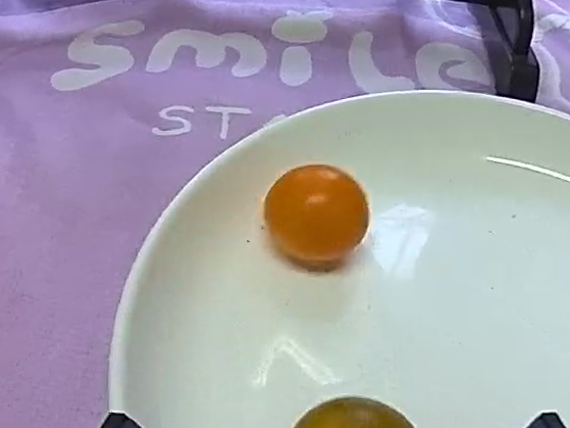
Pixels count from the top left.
is the small orange fruit near x=316, y=215 more than 0.02 m across
A: No
B: Yes

B

To end up at the small orange fruit near x=316, y=215, should the white plate near x=545, y=226 be nudged left or right?
A: left
B: right

A

